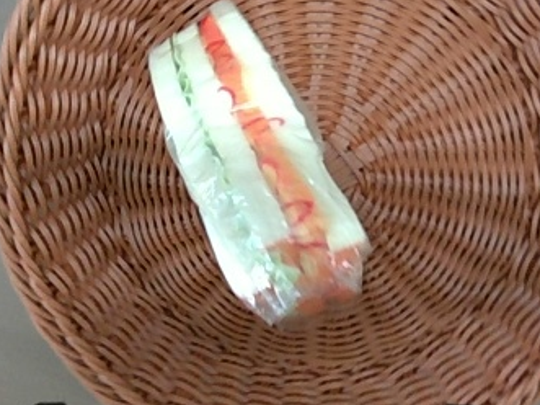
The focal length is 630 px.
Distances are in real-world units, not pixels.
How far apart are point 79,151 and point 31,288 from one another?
6.8 centimetres

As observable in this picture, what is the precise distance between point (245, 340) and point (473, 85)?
174 mm

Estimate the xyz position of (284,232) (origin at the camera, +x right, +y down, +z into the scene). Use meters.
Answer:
(0.005, 0.011, 0.221)

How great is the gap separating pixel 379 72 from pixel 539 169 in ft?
0.30

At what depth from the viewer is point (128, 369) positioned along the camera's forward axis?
30.6 cm

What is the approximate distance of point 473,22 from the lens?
297 millimetres

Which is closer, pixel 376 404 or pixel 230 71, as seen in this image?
pixel 230 71

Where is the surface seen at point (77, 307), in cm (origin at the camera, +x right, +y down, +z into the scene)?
(-9.1, 5.0, 30.4)

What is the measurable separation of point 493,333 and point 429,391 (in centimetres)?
4.3

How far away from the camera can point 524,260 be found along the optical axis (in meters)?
0.31

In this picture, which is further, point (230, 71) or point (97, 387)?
point (97, 387)

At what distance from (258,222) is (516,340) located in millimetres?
155

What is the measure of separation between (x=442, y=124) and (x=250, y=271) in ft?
0.45

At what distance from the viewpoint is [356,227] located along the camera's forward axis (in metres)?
0.22

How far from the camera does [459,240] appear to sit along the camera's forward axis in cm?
31.8

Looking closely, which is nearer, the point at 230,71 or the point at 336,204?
the point at 336,204

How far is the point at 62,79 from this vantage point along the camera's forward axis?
0.951 feet

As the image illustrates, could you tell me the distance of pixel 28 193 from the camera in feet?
0.96

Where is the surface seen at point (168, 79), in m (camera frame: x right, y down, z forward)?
(-0.042, -0.052, 0.269)

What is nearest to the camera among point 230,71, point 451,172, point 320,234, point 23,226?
point 320,234

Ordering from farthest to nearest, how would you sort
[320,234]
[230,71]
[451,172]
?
1. [451,172]
2. [230,71]
3. [320,234]

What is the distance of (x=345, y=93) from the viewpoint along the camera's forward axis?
309 millimetres

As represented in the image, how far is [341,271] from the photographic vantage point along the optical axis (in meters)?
0.22
